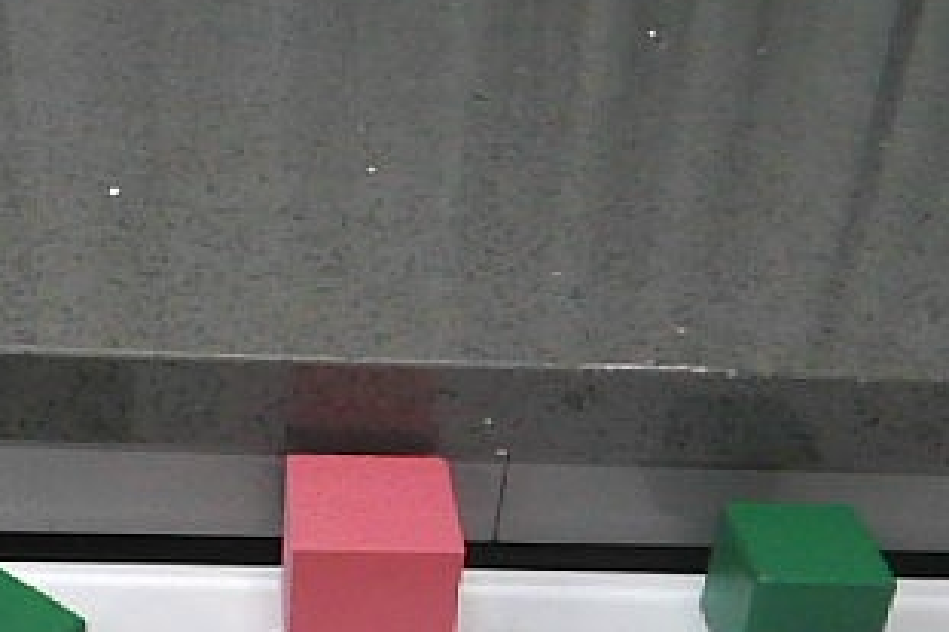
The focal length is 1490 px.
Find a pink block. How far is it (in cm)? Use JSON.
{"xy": [373, 544], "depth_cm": 50.0}
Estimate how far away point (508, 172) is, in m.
0.703
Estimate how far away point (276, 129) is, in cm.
73.9
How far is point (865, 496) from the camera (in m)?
0.578
